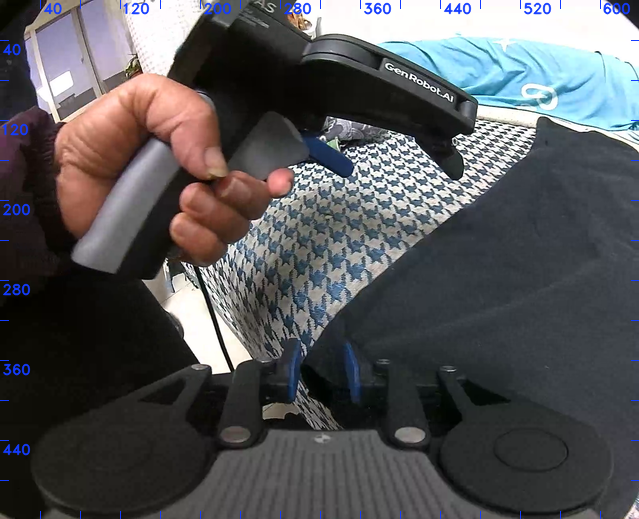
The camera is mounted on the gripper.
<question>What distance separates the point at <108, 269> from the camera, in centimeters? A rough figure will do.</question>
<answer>10 cm.</answer>
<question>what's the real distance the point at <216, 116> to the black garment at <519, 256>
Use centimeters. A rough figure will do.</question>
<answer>21 cm.</answer>
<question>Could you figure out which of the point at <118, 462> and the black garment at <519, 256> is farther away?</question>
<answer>The black garment at <519, 256>.</answer>
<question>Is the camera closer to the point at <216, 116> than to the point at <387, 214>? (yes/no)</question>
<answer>Yes.</answer>
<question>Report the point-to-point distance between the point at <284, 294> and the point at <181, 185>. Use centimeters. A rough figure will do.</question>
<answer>14 cm.</answer>
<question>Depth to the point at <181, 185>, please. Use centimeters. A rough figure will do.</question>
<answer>12 cm.</answer>
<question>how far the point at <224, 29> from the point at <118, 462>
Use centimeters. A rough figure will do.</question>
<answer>14 cm.</answer>
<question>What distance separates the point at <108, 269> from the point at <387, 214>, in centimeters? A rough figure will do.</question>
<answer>24 cm.</answer>
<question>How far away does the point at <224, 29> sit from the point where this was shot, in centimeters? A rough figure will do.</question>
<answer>8 cm.</answer>
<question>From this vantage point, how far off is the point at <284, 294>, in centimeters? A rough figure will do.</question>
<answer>25 cm.</answer>
